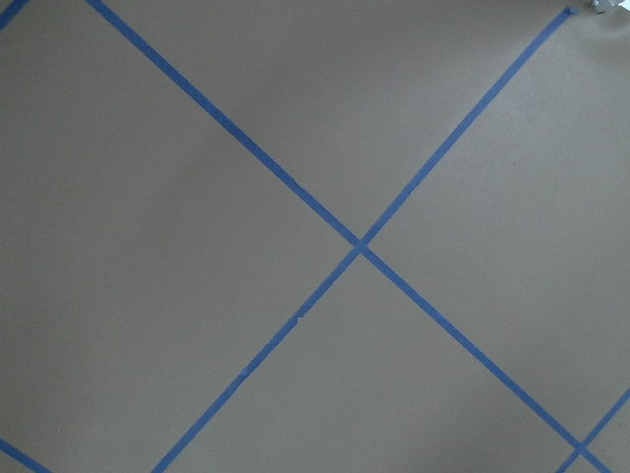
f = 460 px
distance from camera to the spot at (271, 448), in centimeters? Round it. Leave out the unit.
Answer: 50
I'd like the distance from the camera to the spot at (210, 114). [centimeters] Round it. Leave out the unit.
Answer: 46
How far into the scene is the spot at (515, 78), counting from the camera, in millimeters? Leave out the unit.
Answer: 503
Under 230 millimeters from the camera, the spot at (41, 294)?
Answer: No
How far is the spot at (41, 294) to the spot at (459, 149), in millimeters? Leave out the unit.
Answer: 456
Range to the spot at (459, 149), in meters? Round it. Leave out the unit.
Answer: 0.50
